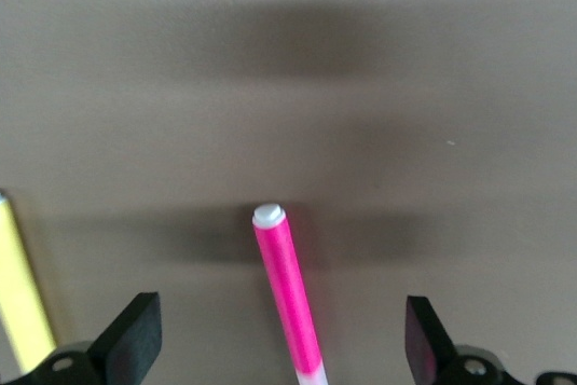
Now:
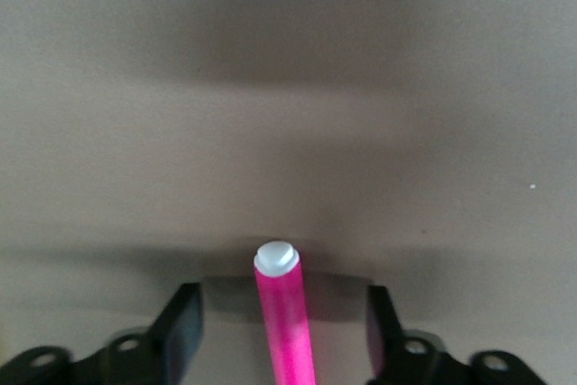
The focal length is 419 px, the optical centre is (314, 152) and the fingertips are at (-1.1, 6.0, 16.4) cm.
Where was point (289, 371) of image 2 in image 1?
[289, 306]
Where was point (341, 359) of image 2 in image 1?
[330, 293]
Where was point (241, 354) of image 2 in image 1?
[249, 294]
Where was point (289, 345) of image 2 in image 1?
[287, 284]
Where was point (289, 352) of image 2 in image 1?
[288, 290]
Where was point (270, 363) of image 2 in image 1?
[273, 301]
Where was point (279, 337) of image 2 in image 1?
[278, 277]
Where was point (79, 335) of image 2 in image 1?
[117, 285]
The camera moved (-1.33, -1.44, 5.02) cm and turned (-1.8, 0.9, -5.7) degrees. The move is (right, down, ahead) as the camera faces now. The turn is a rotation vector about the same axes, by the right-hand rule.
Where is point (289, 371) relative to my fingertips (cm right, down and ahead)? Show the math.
In image 1: (289, 306)
Lens distortion: small
Corrected for the turn = (289, 306) rotated by (1.8, -0.9, 5.7) degrees = (268, 288)
Disparity in y = 288 - 371 = -83 px
Pixels from centre = 288 - 152 = 136 px
Depth = (focal length × move down - pixels from centre × move ahead) / disparity = (419 × (-1.44) - 136 × 5.02) / (-83) = (-603.36 - 682.72) / (-83) = -1286.08 / (-83) = 15.5 cm
Right of the camera = (x - centre x) × depth / focal length = (289 - 314) × 15.5 / 419 = -0.9 cm
Down from the camera = (y - centre y) × depth / focal length = (371 - 152) × 15.5 / 419 = 8.1 cm
Offset = (right, down, depth) - fingertips = (-0.9, 8.1, 15.5) - (-1.1, 6.0, 16.4) = (0.2, 2.1, -0.9) cm
If I closed now, would that point be between the fingertips? no
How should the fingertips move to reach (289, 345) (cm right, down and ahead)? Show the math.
In image 1: (287, 284)
Lens distortion: small
Corrected for the turn = (287, 284) rotated by (1.8, -0.9, 5.7) degrees = (268, 266)
Disparity in y = 266 - 345 = -79 px
Pixels from centre = 266 - 152 = 114 px
Depth = (focal length × move down - pixels from centre × move ahead) / disparity = (419 × (-1.44) - 114 × 5.02) / (-79) = (-603.36 - 572.28) / (-79) = -1175.64 / (-79) = 14.9 cm
Right of the camera = (x - centre x) × depth / focal length = (289 - 314) × 14.9 / 419 = -0.9 cm
Down from the camera = (y - centre y) × depth / focal length = (345 - 152) × 14.9 / 419 = 6.9 cm
Offset = (right, down, depth) - fingertips = (-0.9, 6.9, 14.9) - (-1.1, 6.0, 16.4) = (0.2, 0.9, -1.5) cm
If I closed now, would that point be between the fingertips? yes
